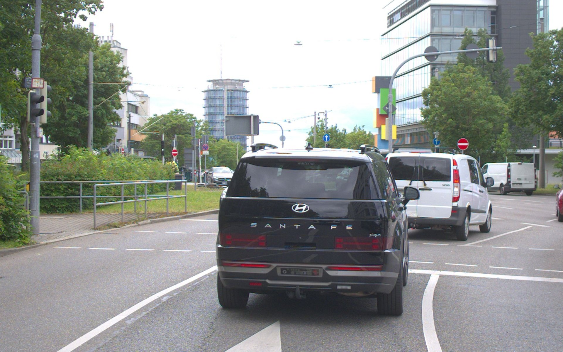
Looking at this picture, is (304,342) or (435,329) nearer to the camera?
(304,342)

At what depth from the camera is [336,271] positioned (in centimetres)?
915

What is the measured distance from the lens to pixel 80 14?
48.5 meters

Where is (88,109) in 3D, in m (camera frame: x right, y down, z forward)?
(-12.46, -4.06, 65.37)

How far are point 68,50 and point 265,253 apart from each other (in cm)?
4418

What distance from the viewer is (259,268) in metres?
9.17

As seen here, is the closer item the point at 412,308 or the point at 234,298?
the point at 234,298

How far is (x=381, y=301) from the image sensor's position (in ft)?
31.3

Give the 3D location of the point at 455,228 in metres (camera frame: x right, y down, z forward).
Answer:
(3.70, 1.17, 21.13)

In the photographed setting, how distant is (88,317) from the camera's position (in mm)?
10097

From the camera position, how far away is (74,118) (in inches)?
2597

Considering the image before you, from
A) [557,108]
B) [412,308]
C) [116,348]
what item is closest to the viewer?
[116,348]

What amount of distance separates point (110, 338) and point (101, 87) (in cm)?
5872

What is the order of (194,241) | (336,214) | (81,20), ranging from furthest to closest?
(81,20), (194,241), (336,214)

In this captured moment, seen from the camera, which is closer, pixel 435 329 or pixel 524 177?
pixel 435 329

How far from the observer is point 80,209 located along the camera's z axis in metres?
29.0

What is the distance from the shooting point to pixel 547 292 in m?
13.4

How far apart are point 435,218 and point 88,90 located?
47.9 meters

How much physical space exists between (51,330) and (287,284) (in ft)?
7.36

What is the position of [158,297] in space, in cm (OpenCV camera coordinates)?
(-138, 142, 1145)

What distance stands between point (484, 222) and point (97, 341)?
15.7 metres

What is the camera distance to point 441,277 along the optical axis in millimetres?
14391

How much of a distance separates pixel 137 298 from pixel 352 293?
3342 millimetres
